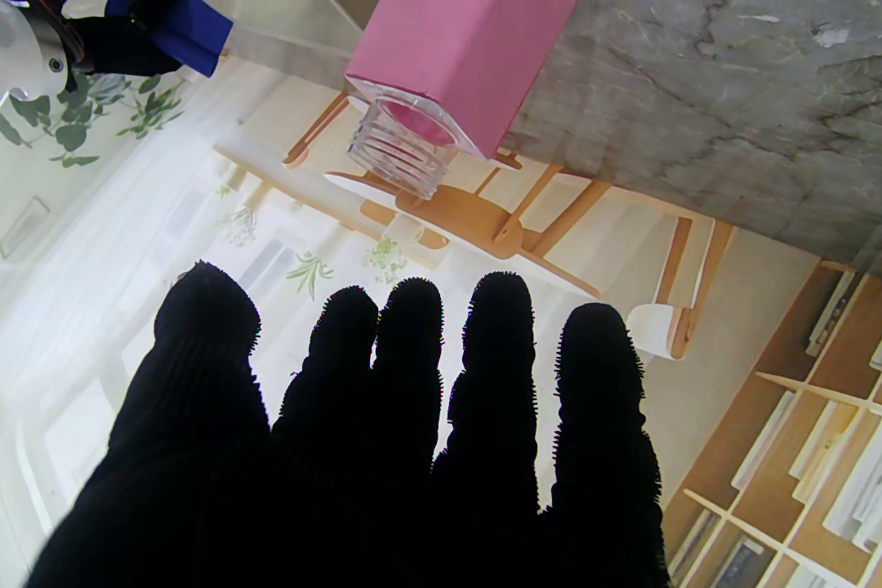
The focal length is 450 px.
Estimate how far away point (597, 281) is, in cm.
43.2
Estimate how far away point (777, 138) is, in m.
0.258
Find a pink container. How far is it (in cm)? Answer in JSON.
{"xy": [448, 55], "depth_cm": 16.6}
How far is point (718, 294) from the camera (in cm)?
39.0
